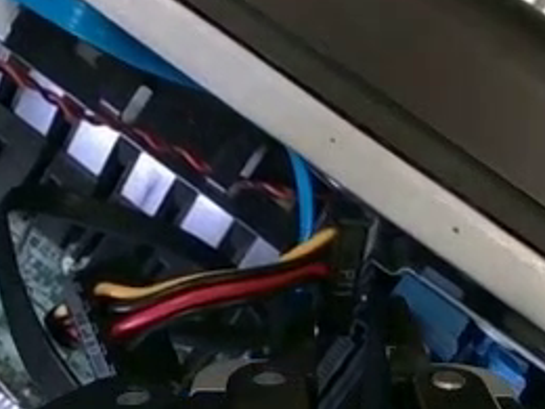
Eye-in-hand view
From the lens, the surface at (437, 212) is about 0.156 m away.
The direct distance between the surface at (84, 5) and the surface at (235, 166) works out to 0.070 m.
From where the picture was taken, the surface at (300, 292) is about 0.158 m away.
Along the camera's viewing axis, the surface at (84, 5) is 0.169 m out.
Of the surface at (451, 49) and the surface at (235, 166), the more distant from the viewpoint is the surface at (235, 166).
The surface at (286, 238) lies at roughly 0.232 m from the camera.
